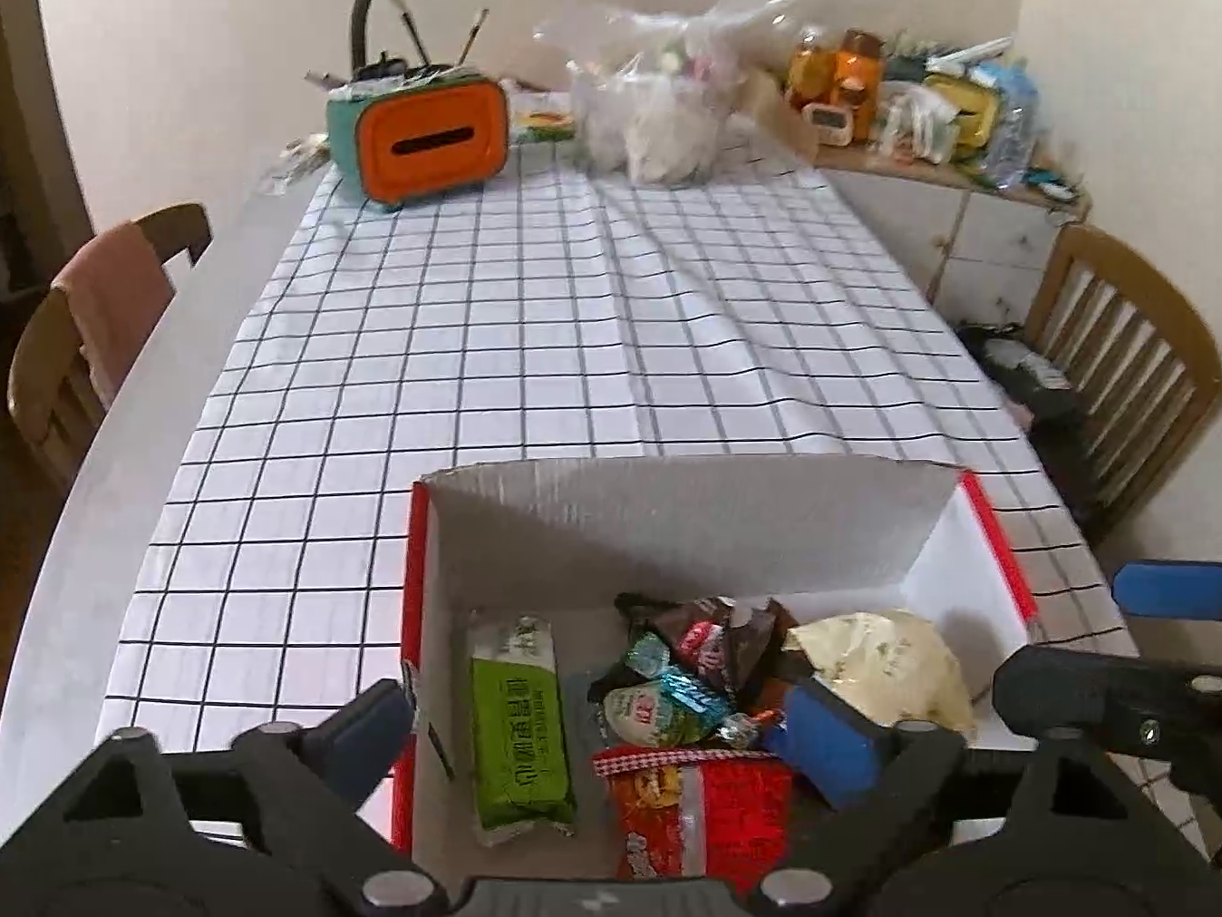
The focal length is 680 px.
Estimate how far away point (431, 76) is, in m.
0.647
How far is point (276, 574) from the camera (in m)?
0.387
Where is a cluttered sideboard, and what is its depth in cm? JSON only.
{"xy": [924, 103], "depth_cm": 82.9}
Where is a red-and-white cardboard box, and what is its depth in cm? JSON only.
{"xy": [677, 521], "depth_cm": 34.2}
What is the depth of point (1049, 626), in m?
0.384
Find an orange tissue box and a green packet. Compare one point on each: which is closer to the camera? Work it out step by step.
Orange tissue box: at (433, 140), depth: about 66.8 cm
Green packet: at (520, 737), depth: about 31.0 cm
Depths: 31.0 < 66.8
Answer: green packet
